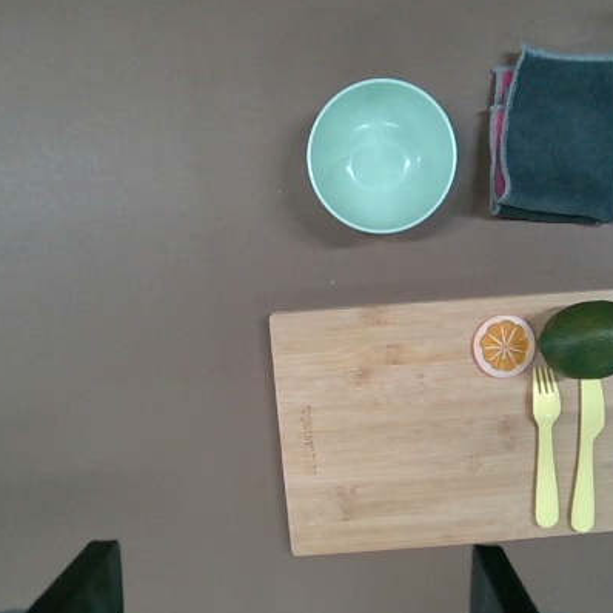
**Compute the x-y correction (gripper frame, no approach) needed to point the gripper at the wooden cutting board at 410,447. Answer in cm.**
right by 7.9 cm, then down by 8.3 cm

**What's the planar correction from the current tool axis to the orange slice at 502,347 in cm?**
right by 16.0 cm, then up by 1.2 cm

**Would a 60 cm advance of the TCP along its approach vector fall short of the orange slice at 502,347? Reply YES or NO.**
NO

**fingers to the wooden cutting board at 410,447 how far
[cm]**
about 40.3 cm

